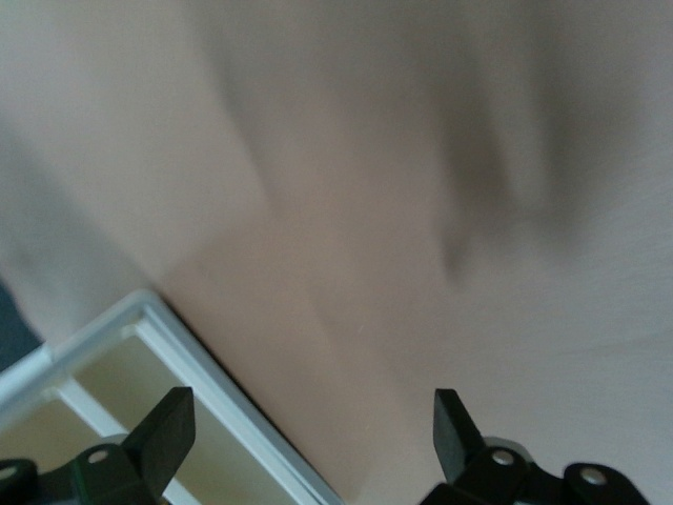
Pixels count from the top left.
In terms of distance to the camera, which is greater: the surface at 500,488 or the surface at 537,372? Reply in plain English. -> The surface at 537,372 is the farther one.
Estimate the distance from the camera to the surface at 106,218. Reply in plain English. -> 12.2 in, roughly.
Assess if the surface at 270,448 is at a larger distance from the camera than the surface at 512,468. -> yes
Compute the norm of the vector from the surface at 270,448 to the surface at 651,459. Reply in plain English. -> Looks like 10.9 in.
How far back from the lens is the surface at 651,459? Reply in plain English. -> It's about 6.8 in away.
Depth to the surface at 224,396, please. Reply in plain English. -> It's 13.4 in away.
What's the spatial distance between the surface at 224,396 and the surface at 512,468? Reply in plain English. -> ~11.2 in
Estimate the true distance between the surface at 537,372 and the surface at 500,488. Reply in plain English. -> About 4.0 in.
